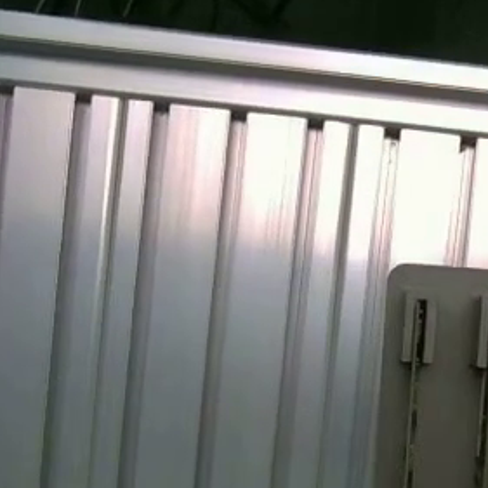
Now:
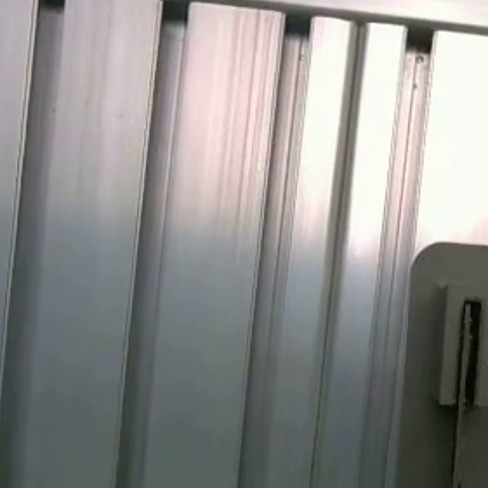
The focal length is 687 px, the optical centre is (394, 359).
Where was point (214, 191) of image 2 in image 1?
[262, 232]
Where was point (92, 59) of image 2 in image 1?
[186, 149]
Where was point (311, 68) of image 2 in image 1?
[323, 153]
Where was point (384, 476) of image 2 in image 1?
[370, 410]
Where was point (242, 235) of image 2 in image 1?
[280, 260]
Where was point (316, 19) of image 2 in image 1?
[327, 122]
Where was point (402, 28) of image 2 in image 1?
[381, 128]
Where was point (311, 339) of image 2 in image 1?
[324, 324]
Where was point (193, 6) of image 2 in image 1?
[250, 115]
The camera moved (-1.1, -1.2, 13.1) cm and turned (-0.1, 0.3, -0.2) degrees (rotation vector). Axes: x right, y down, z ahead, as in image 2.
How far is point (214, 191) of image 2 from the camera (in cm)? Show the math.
In image 1: (262, 232)
Lens distortion: small
With the camera's turn undone = (262, 232) rotated by (0.1, -0.3, 0.2) degrees = (259, 230)
Disparity in x = 259 − 214 = 45 px
Pixels from centre = 259 − 394 = -135 px
Depth = (focal length × move right − pixels from centre × move ahead) ÷ disparity = (687 × (-1.1) − (-135) × 13.1) ÷ 45 = (-755.7 − (-1768.5)) ÷ 45 = 1012.8 ÷ 45 = 22.5 cm
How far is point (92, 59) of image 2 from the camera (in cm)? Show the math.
In image 1: (186, 149)
Lens distortion: small
With the camera's turn undone = (186, 149) rotated by (0.1, -0.3, 0.2) degrees = (183, 147)
Disparity in x = 183 − 92 = 91 px
Pixels from centre = 183 − 394 = -211 px
Depth = (focal length × move right − pixels from centre × move ahead) ÷ disparity = (687 × (-1.1) − (-211) × 13.1) ÷ 91 = (-755.7 − (-2764.1)) ÷ 91 = 2008.4 ÷ 91 = 22.1 cm
